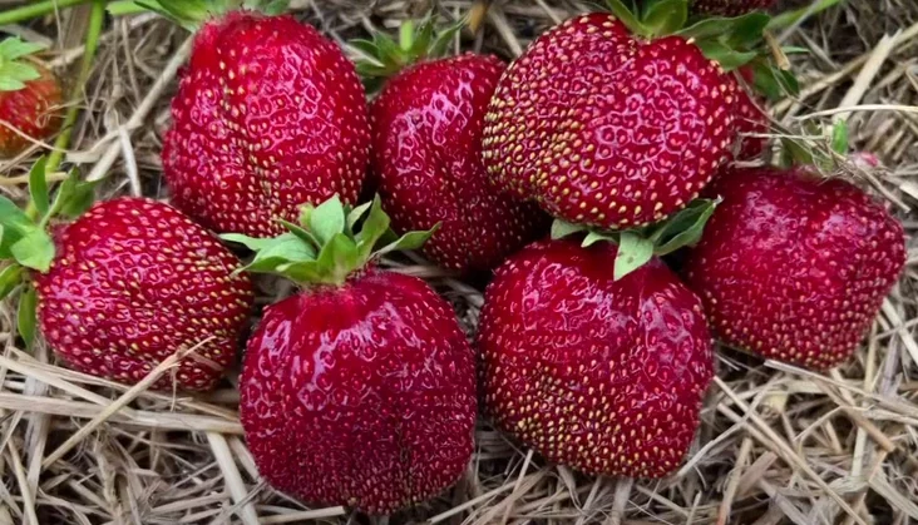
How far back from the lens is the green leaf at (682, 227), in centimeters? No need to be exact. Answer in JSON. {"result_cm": 27}
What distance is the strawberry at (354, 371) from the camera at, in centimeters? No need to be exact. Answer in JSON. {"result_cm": 25}
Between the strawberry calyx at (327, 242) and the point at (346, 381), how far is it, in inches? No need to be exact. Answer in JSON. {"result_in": 1}
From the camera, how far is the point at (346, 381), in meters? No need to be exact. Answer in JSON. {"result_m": 0.25}
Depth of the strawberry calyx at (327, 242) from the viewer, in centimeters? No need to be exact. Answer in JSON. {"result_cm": 24}
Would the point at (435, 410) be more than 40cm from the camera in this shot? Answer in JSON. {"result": false}
